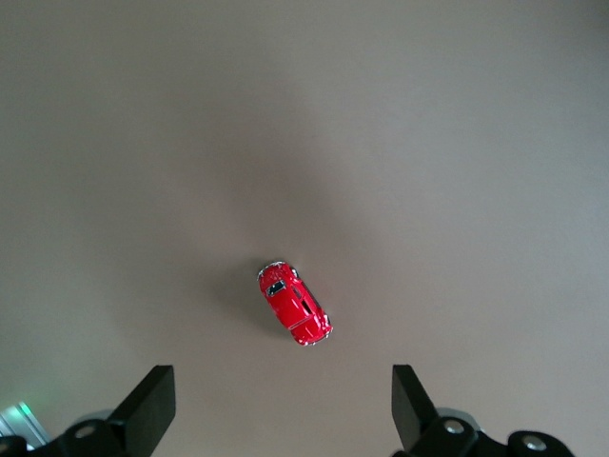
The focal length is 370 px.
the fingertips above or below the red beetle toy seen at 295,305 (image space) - below
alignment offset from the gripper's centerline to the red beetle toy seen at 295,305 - left 0.004 metres / down 0.042 metres
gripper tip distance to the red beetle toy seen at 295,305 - 0.256 metres
